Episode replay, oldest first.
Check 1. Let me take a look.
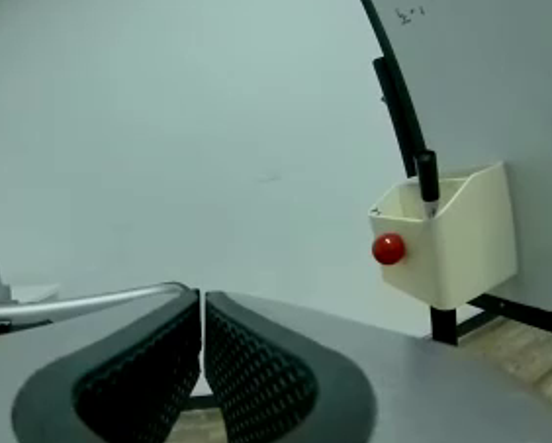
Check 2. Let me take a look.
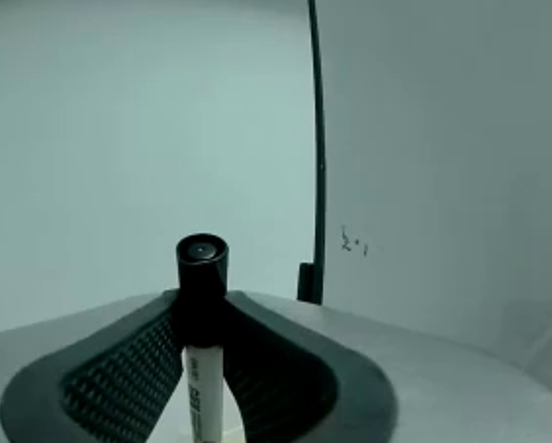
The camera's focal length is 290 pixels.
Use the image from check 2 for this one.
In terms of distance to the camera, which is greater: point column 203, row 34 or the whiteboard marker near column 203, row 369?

point column 203, row 34

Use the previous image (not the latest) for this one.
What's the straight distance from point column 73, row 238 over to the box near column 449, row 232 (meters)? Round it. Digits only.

1.6

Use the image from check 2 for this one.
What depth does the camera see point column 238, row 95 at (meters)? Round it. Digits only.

1.6

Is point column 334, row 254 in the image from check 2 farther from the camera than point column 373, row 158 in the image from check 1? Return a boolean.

false

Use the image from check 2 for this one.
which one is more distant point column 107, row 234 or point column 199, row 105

point column 199, row 105

